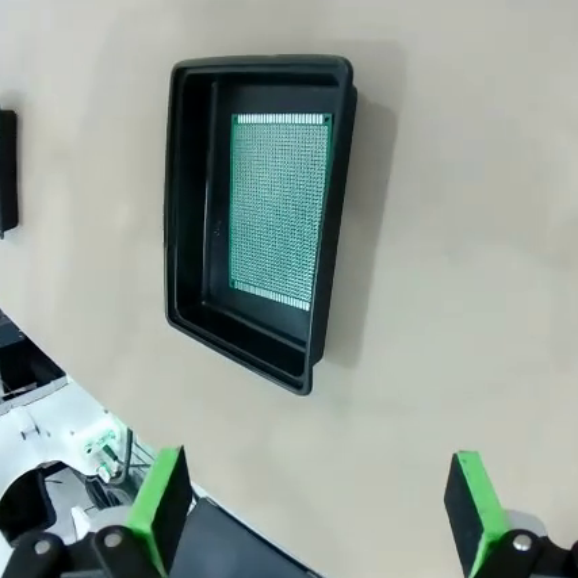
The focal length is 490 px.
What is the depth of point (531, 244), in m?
0.212
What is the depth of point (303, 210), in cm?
28.3
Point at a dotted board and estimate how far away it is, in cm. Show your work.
Location: (279, 207)
Opposite edges: (274, 301), (282, 114)
Apparent size = √((282 − 274)² + (301 − 114)²) = 187 px
Real size ≈ 11.9 cm
Depth = focal length × real size / apparent size = 490 × 11.9 / 187 = 31.2 cm
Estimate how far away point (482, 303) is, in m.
0.236
